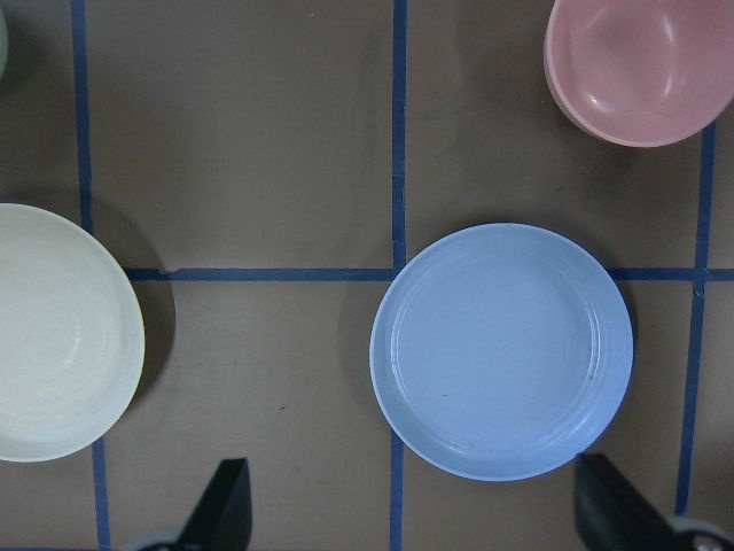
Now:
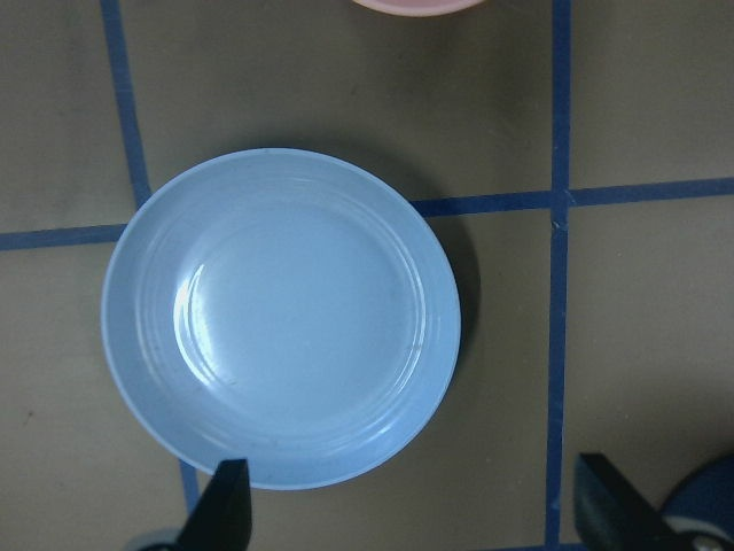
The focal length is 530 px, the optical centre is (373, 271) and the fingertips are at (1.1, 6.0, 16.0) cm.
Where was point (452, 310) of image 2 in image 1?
[626, 350]
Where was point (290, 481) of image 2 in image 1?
[488, 474]
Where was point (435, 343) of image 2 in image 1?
[607, 375]
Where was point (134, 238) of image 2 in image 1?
[401, 279]
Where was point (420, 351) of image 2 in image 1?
[593, 381]
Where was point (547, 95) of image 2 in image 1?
[695, 201]
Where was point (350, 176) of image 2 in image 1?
[563, 246]
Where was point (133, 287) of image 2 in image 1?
[390, 316]
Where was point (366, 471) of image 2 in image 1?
[547, 472]
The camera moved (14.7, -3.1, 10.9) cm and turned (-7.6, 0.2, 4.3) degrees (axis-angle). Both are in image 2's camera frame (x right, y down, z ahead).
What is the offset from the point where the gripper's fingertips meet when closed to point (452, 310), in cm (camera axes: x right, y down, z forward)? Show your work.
Match in image 1: (626, 350)
Lens distortion: small
Corrected for the turn = (626, 350) rotated by (7.6, -0.2, -4.3) degrees = (624, 260)
Shift in x = 624 - 452 = 172 px
Pixels from centre = 624 - 373 = 251 px
Depth = (focal length * move right - pixels from centre * move ahead) / shift = (530 * 14.7 - 251 * 10.9) / 172 = (7791 - 2735.9) / 172 = 5055.1 / 172 = 29.4 cm
Right of the camera = (x - centre x) * depth / focal length = (452 - 373) * 29.4 / 530 = 4.4 cm
Down from the camera = (y - centre y) * depth / focal length = (310 - 271) * 29.4 / 530 = 2.2 cm
Offset = (right, down, depth) - fingertips = (4.4, 2.2, 29.4) - (1.1, 6.0, 16.0) = (3.3, -3.8, 13.4) cm
Between the fingers? no
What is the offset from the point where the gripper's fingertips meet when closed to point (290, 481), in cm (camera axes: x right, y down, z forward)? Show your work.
Match in image 1: (488, 474)
Lens distortion: small
Corrected for the turn = (488, 474) rotated by (7.6, -0.2, -4.3) degrees = (493, 388)
Shift in x = 493 - 290 = 203 px
Pixels from centre = 493 - 373 = 120 px
Depth = (focal length * move right - pixels from centre * move ahead) / shift = (530 * 14.7 - 120 * 10.9) / 203 = (7791 - 1308) / 203 = 6483 / 203 = 31.9 cm
Right of the camera = (x - centre x) * depth / focal length = (290 - 373) * 31.9 / 530 = -5.0 cm
Down from the camera = (y - centre y) * depth / focal length = (481 - 271) * 31.9 / 530 = 12.6 cm
Offset = (right, down, depth) - fingertips = (-5.0, 12.6, 31.9) - (1.1, 6.0, 16.0) = (-6.1, 6.6, 15.9) cm
Between the fingers? no
